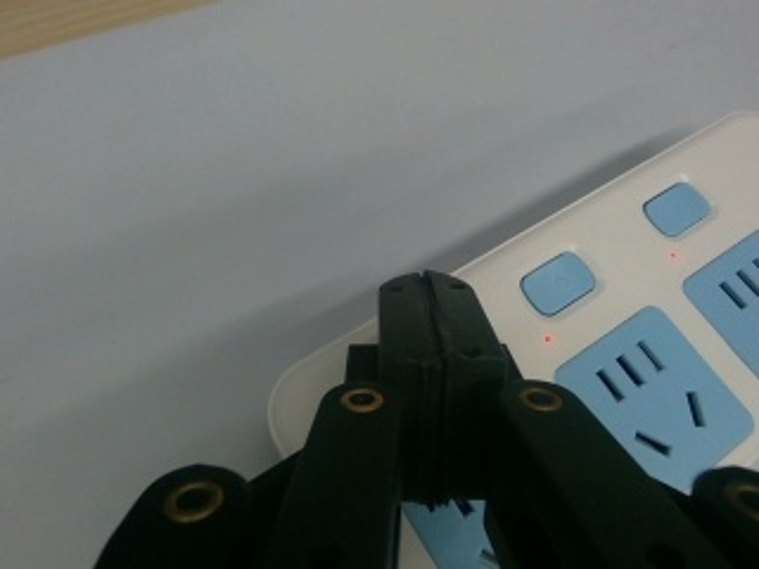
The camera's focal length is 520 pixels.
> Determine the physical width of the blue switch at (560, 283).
1.1 centimetres.
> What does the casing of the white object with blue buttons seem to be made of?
Plastic
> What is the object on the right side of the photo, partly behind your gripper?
A power strip
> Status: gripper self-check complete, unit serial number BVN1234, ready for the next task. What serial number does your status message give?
The serial number given is BVN1234.
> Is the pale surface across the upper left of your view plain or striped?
Plain
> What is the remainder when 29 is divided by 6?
It is five
